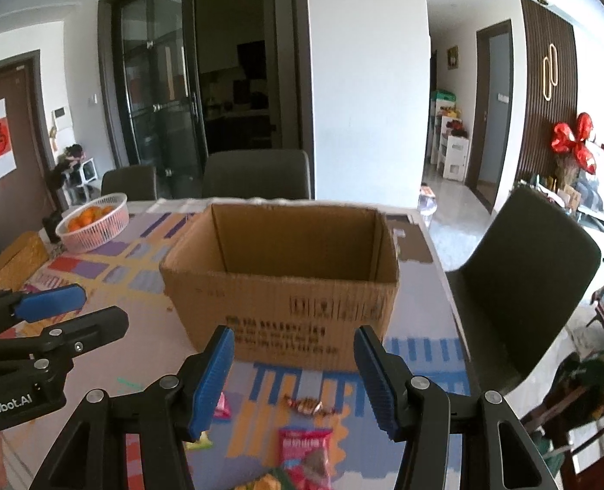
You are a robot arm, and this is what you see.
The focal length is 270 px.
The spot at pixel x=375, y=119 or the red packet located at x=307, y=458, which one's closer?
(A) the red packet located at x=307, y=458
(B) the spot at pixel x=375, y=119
(A)
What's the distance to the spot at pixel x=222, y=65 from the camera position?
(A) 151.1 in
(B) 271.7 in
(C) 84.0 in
(C)
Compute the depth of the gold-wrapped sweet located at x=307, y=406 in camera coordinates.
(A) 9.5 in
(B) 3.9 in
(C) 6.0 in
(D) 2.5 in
(A)
